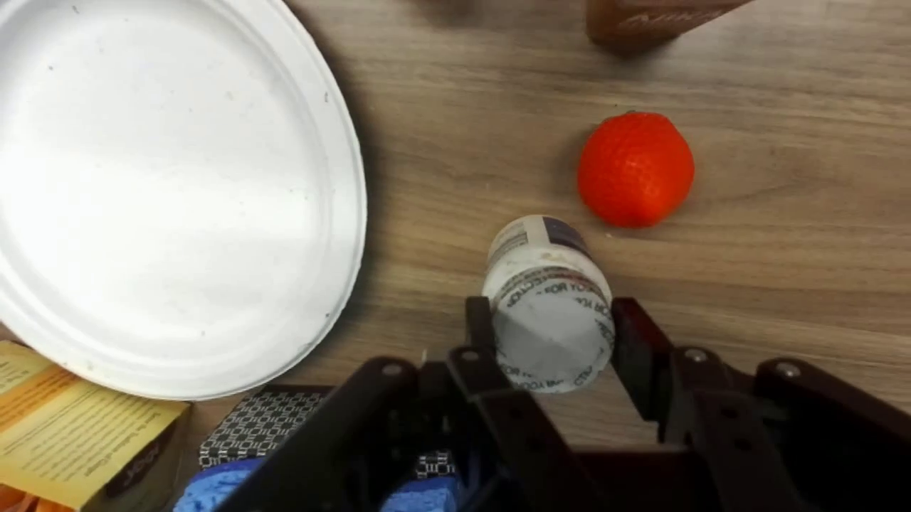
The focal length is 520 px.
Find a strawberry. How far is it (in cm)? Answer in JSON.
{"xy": [635, 171], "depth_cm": 18.9}
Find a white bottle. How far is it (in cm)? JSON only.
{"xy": [547, 280], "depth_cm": 16.0}
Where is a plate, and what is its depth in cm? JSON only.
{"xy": [164, 199], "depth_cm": 25.6}
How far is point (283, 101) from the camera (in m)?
0.234
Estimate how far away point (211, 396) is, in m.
0.267
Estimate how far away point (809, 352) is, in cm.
24.5
